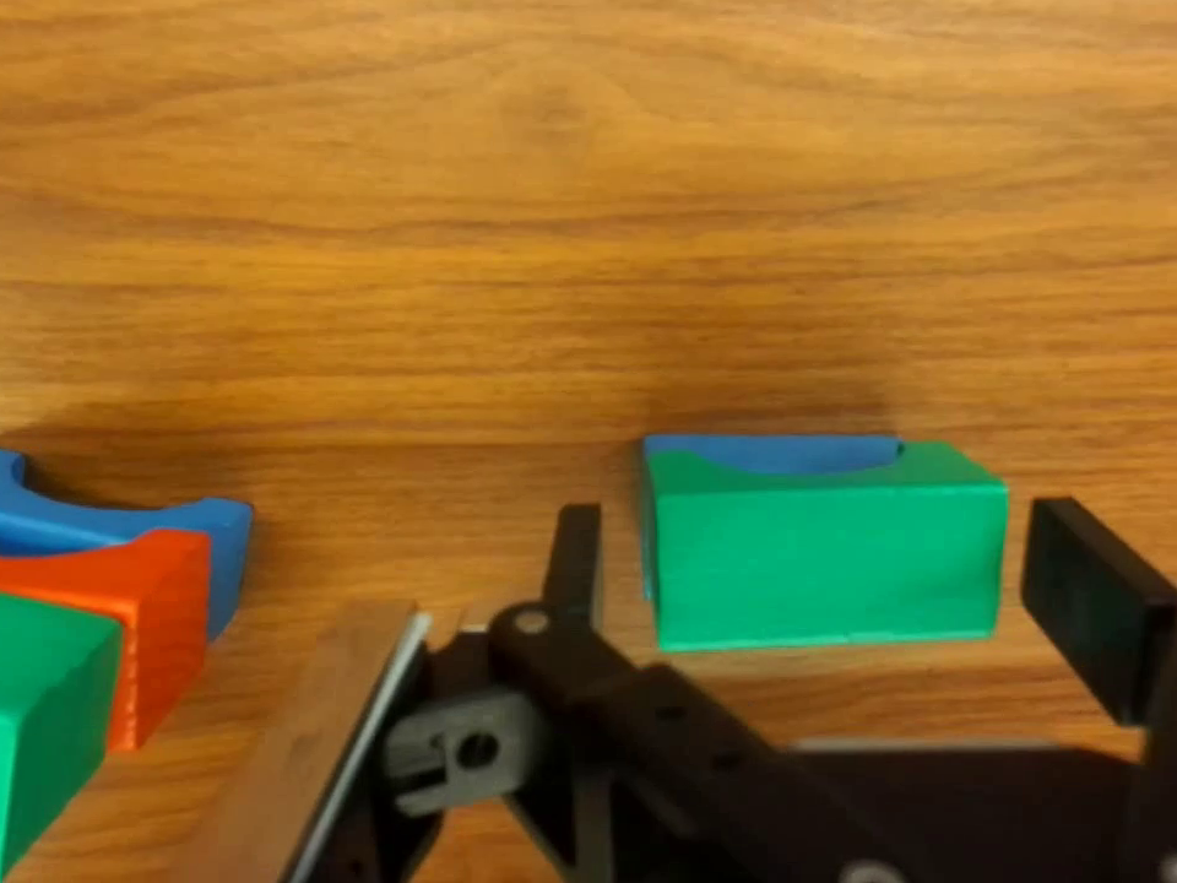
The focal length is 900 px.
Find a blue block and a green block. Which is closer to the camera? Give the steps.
Blue block: at (792, 454), depth: about 18.4 cm
Green block: at (828, 570), depth: about 15.6 cm
Depths: 15.6 < 18.4
Closer to the camera: green block
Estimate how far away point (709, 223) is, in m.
0.185
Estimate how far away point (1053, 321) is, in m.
0.194
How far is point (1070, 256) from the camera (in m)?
0.190
